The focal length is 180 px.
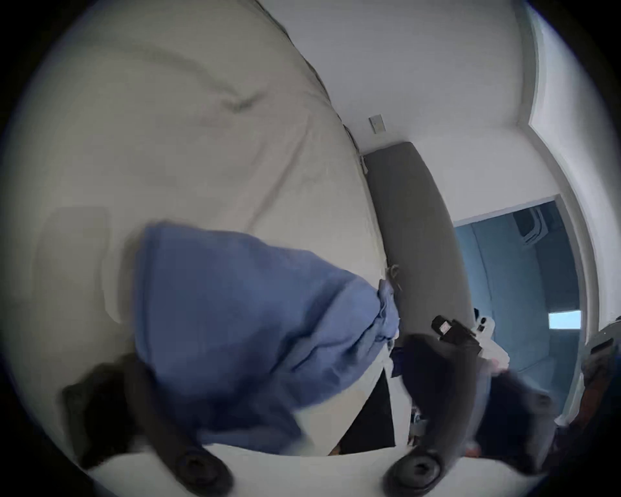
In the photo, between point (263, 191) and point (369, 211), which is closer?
point (263, 191)

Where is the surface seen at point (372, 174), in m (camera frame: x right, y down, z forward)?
(0.486, -0.587, 1.318)

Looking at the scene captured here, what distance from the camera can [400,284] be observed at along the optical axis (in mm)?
967

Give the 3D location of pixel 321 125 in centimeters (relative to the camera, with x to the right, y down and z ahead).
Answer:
(2.7, -33.4, 42.3)

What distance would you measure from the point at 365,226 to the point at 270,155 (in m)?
0.503

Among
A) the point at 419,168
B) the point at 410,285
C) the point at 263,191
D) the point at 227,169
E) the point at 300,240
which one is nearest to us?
the point at 227,169

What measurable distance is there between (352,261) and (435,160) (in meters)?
1.413

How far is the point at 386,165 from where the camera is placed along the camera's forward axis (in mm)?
1283

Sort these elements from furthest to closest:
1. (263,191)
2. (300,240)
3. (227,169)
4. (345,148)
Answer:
(345,148)
(300,240)
(263,191)
(227,169)

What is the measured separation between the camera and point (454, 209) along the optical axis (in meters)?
1.069

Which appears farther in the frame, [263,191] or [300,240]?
[300,240]

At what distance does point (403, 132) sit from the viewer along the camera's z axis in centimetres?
119.7

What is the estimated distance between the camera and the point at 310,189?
244mm

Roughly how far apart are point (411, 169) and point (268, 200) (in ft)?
4.575

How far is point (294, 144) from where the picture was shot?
233 millimetres

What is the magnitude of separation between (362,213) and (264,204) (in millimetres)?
546

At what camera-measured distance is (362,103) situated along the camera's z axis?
100.3cm

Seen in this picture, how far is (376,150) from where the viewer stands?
4.527 ft

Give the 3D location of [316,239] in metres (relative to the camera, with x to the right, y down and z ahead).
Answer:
(0.008, -0.012, 0.231)

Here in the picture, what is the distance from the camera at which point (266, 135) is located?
0.168m

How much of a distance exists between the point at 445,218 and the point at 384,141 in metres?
0.844

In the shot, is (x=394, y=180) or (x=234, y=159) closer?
(x=234, y=159)

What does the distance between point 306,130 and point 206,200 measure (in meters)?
0.283
